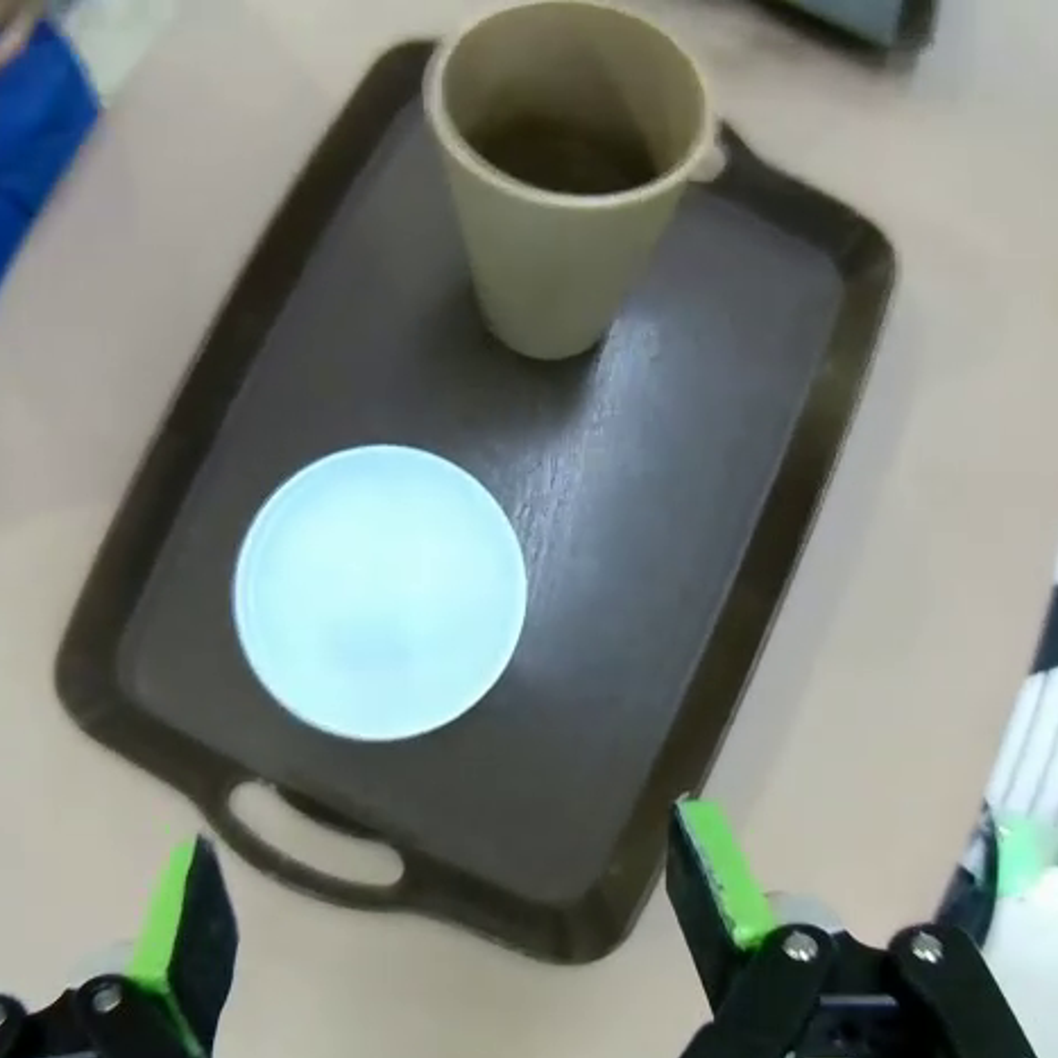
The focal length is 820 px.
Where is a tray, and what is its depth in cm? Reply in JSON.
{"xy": [714, 567], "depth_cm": 37.3}
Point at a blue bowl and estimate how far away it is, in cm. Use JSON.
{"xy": [381, 594], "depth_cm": 34.1}
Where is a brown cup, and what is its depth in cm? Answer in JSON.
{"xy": [567, 171], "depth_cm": 32.1}
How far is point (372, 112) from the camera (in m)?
0.38
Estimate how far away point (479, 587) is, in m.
0.34
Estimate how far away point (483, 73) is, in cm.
24.8
